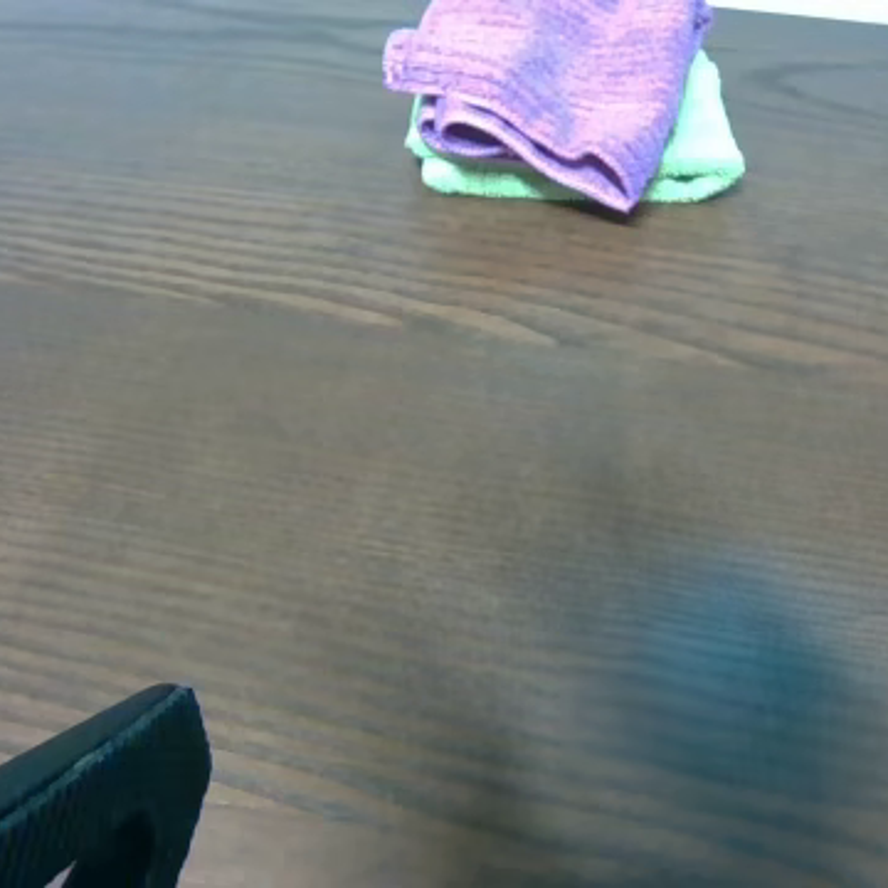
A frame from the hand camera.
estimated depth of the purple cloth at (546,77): 0.351 m
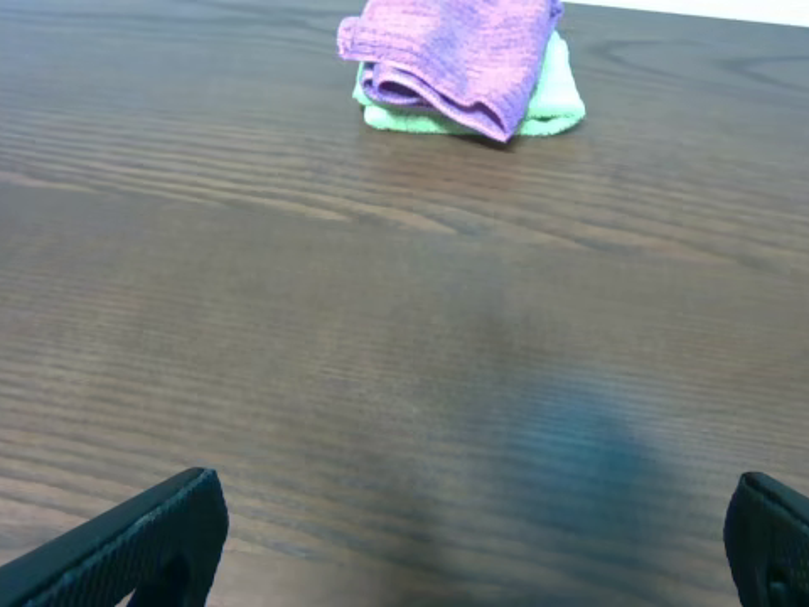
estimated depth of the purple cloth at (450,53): 0.350 m
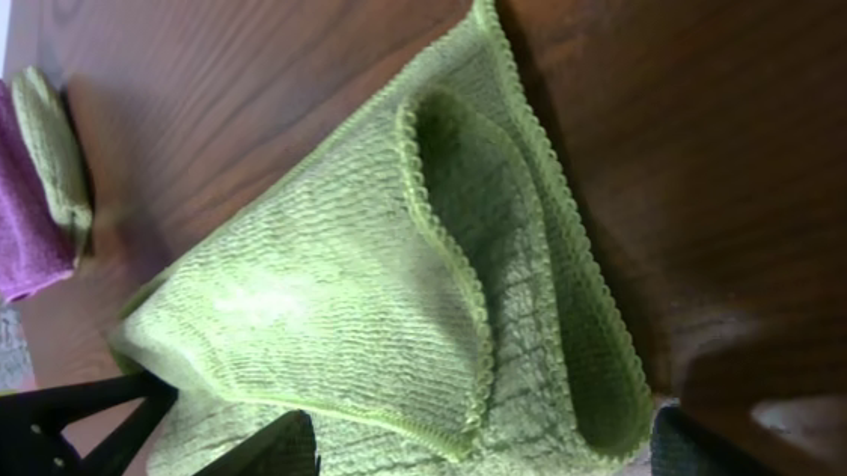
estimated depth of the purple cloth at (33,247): 0.353 m
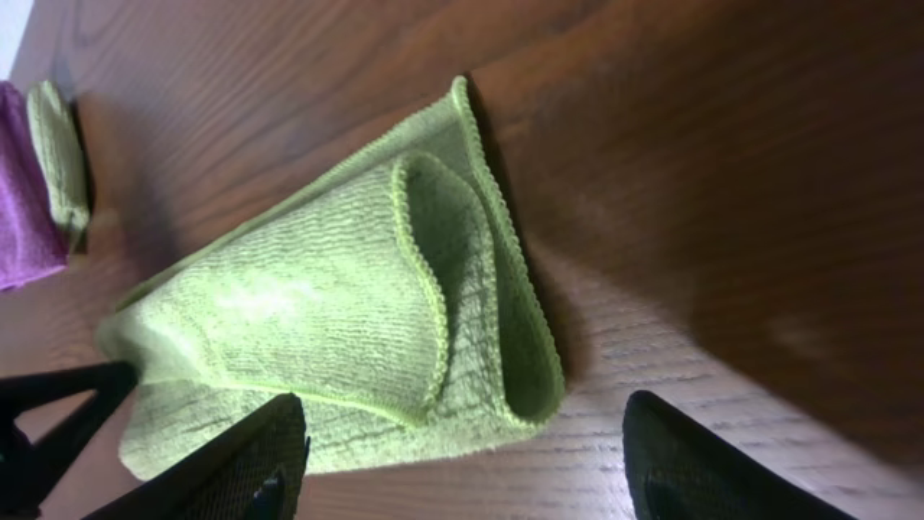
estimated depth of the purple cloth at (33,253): 0.369 m
